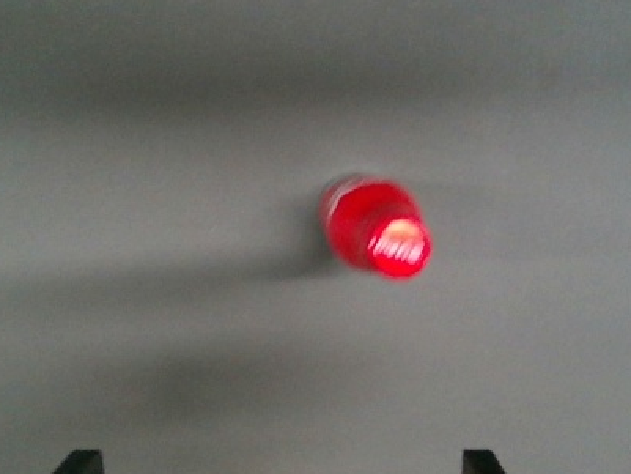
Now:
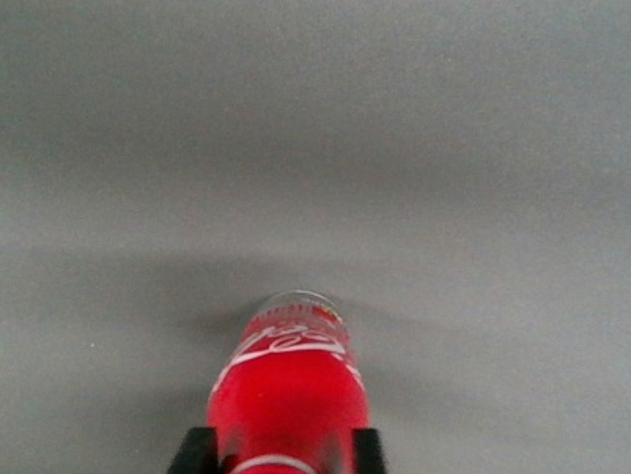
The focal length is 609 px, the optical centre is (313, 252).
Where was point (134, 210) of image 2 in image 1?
[230, 132]
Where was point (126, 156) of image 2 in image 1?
[220, 95]
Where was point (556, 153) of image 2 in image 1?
[514, 56]
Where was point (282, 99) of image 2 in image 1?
[323, 41]
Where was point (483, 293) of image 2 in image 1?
[476, 160]
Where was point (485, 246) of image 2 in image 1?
[473, 127]
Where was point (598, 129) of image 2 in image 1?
[541, 35]
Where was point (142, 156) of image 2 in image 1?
[231, 93]
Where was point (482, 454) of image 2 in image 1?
[487, 271]
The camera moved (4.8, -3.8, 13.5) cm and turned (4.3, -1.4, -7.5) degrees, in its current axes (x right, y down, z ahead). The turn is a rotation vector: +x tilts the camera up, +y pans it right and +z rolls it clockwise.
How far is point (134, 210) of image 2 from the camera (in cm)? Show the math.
Same point in image 1: (230, 132)
Lens distortion: small
Corrected for the turn = (230, 132) rotated by (-4.3, 1.4, 7.5) degrees = (259, 170)
Disparity in x = 259 − 134 = 125 px
Pixels from centre = 259 − 313 = -54 px
Depth = (focal length × move right − pixels from centre × move ahead) / disparity = (609 × 4.8 − (-54) × 13.5) / 125 = (2923.2 − (-729)) / 125 = 3652.2 / 125 = 29.2 cm
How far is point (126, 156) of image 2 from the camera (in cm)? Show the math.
Same point in image 1: (220, 95)
Lens distortion: small
Corrected for the turn = (220, 95) rotated by (-4.3, 1.4, 7.5) degrees = (254, 134)
Disparity in x = 254 − 126 = 128 px
Pixels from centre = 254 − 313 = -59 px
Depth = (focal length × move right − pixels from centre × move ahead) / disparity = (609 × 4.8 − (-59) × 13.5) / 128 = (2923.2 − (-796.5)) / 128 = 3719.7 / 128 = 29.1 cm
